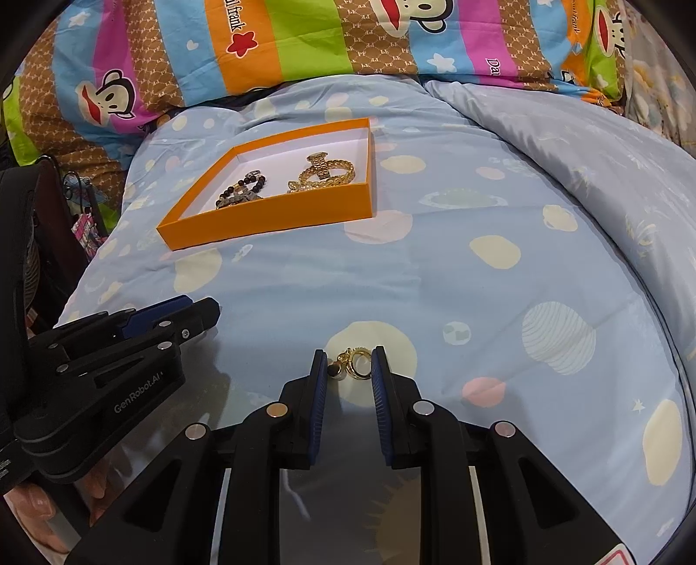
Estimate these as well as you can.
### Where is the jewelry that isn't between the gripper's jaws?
In the shallow orange-edged box

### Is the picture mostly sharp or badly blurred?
Mostly sharp

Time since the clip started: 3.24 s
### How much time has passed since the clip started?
3.24 s

### Looking at this photo, would you say the dark bead at <334, 369> is nearer to the camera than point <411, 447>?
no

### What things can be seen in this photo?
Black grippers, a hand, a box, jewelry, patterned bedding

